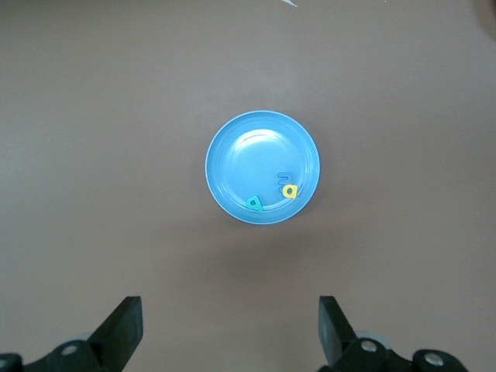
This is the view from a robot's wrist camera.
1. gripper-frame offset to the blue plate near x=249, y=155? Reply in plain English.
Move 0.007m right, 0.090m up and 0.380m forward.
